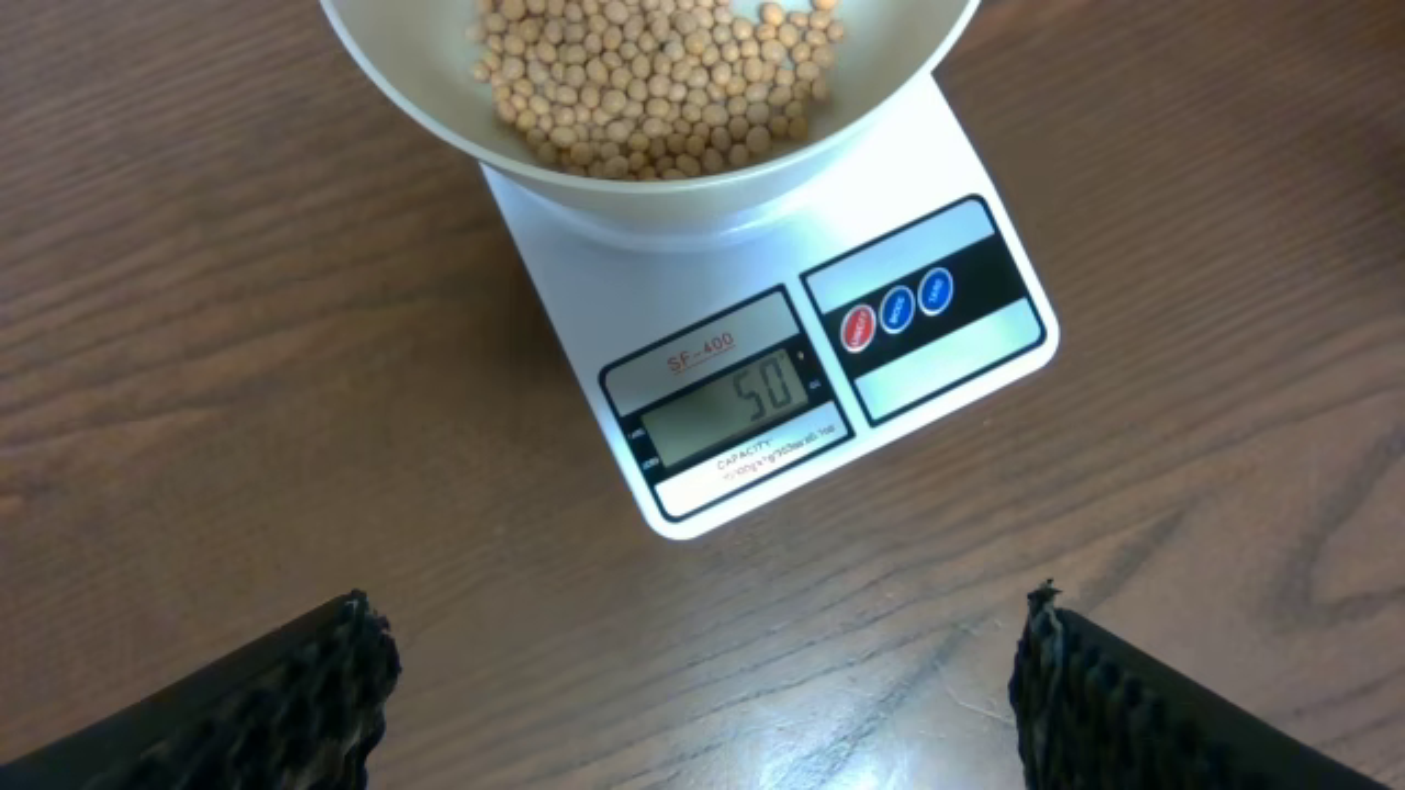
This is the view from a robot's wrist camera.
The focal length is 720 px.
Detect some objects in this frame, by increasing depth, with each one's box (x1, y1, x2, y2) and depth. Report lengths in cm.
- white bowl: [323, 0, 979, 226]; 19.5 cm
- white digital kitchen scale: [485, 81, 1058, 540]; 23.2 cm

